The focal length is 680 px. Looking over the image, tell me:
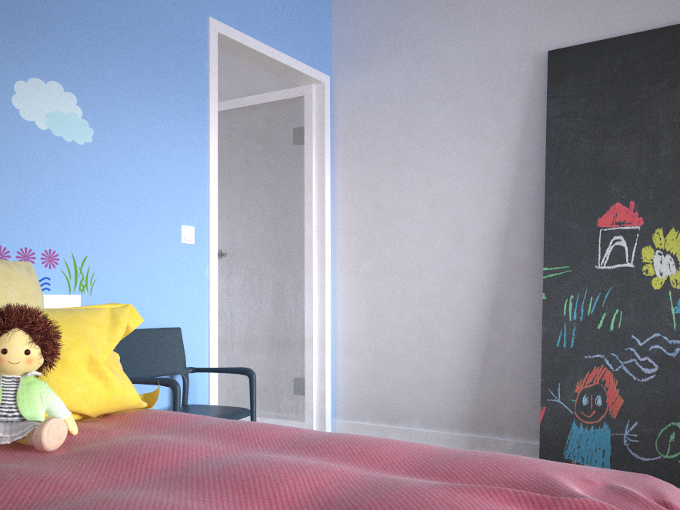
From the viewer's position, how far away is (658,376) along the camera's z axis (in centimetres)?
294

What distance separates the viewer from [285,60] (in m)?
3.76

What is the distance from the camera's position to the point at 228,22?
11.1 feet

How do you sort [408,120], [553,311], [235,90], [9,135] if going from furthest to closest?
1. [235,90]
2. [408,120]
3. [553,311]
4. [9,135]

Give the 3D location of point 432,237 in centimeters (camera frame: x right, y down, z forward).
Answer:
(51, -9, 375)

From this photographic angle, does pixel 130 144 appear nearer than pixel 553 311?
Yes

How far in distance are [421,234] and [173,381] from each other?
6.01 ft

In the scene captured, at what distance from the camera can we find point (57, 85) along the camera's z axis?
8.37ft

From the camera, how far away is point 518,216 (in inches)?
138

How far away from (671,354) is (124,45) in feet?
8.65

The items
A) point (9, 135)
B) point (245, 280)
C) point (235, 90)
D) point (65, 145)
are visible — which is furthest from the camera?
point (235, 90)

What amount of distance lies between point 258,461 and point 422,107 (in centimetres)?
290

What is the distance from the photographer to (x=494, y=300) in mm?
3539

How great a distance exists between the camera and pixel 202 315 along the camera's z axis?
10.3ft

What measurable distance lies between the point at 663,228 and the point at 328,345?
6.17 feet

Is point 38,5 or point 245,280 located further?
point 245,280

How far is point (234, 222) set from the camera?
14.2 ft

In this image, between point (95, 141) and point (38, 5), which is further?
point (95, 141)

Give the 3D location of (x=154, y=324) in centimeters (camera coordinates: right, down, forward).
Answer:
(-80, 30, 289)

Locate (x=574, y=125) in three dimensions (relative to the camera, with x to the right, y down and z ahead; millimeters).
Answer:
(1111, -615, 3312)

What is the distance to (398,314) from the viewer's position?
3.83m

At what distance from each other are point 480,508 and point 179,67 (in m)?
2.60

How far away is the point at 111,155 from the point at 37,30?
20.4 inches
